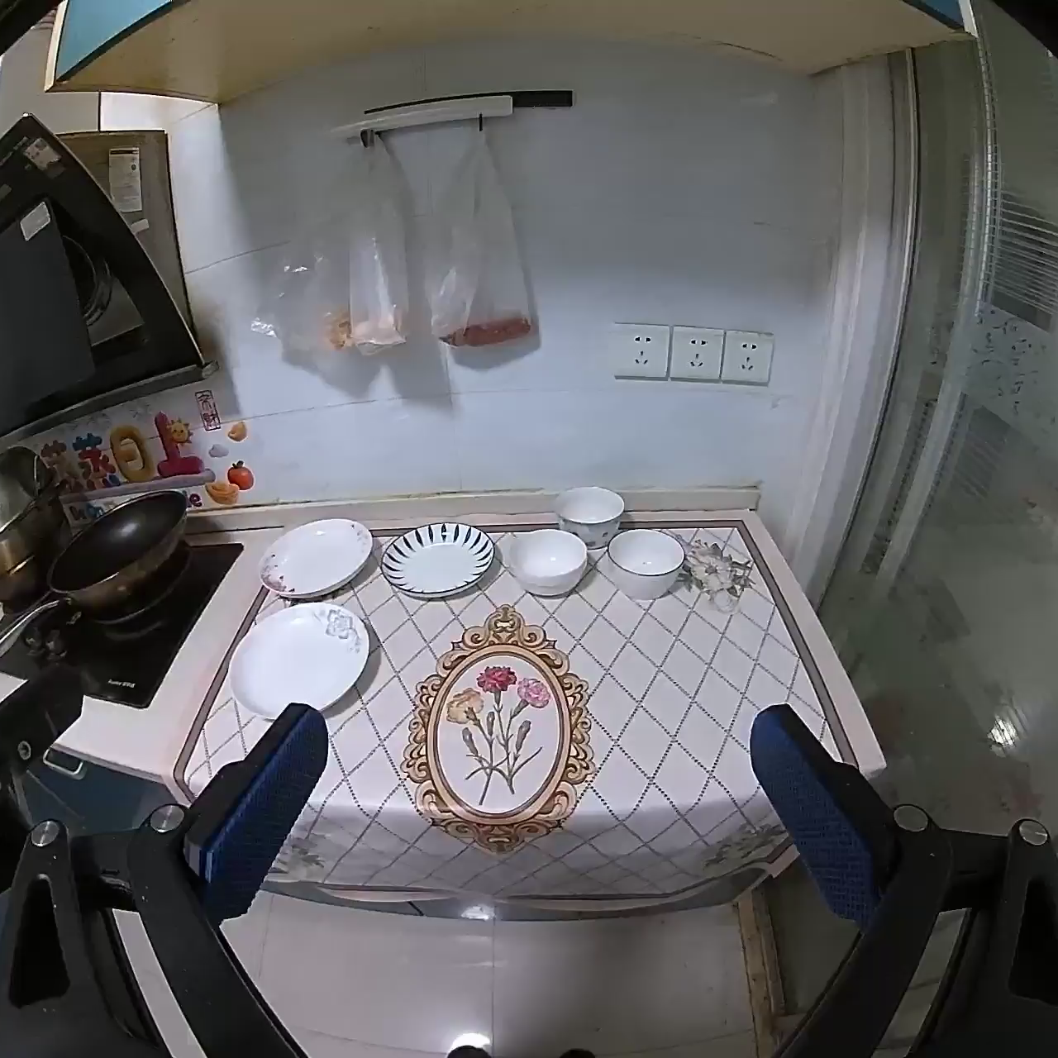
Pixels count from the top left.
The estimated width of the white dark-rimmed bowl seen at [544, 564] is 12 cm.
Of the plate seen at [305, 655] and the white dark-rimmed bowl seen at [544, 564], nearest the camera position is the plate.
